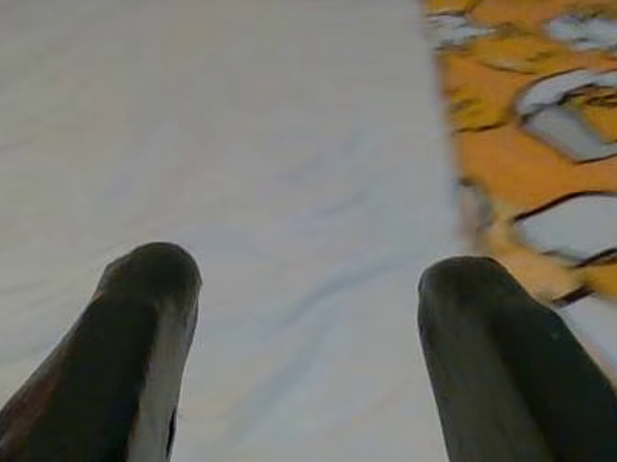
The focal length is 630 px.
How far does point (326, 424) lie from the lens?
290mm

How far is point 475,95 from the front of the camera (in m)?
0.618

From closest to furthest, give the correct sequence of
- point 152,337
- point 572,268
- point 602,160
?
point 152,337, point 572,268, point 602,160

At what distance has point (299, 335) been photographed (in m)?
0.337

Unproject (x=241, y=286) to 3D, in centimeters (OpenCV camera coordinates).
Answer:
(-4.0, 3.2, 37.1)

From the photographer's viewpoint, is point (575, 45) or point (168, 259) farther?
point (575, 45)

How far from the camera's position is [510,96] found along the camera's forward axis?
1.996 ft

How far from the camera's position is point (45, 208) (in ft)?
1.446

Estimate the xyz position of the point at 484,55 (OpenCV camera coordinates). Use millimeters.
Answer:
(199, -200, 739)

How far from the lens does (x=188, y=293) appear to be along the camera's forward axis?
0.098 m

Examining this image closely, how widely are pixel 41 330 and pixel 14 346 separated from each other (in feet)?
0.051

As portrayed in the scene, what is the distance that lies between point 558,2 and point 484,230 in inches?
26.64

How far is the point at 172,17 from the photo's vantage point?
0.878 meters

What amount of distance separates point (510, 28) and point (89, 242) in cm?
64.0

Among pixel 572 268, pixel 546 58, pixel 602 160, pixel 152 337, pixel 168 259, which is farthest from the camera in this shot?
pixel 546 58

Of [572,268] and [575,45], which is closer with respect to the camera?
[572,268]

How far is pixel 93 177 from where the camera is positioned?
1.583 feet

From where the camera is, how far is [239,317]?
0.348 m

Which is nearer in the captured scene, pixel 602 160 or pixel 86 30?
pixel 602 160

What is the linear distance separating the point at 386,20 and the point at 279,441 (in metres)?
0.713

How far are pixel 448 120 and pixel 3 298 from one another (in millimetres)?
395

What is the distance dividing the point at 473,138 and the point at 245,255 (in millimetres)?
239

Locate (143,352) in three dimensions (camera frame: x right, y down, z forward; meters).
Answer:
(-0.018, 0.013, 0.068)
